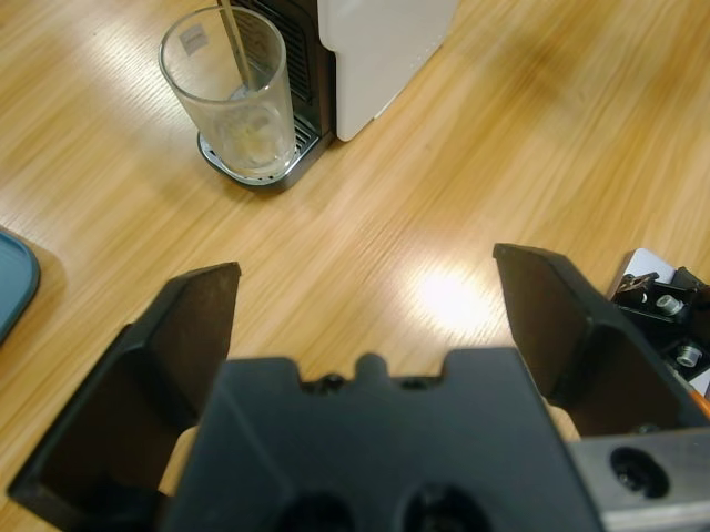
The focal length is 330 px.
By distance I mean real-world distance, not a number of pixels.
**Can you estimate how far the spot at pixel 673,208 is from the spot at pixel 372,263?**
313 millimetres

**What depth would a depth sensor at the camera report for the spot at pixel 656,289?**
266 millimetres

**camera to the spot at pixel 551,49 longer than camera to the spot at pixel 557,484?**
Yes

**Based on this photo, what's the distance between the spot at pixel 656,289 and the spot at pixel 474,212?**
159 millimetres

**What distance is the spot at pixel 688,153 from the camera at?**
344 millimetres

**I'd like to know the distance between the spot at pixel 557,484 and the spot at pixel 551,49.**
469 millimetres

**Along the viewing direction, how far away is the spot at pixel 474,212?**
305 millimetres

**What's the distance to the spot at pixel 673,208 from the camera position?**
325 millimetres

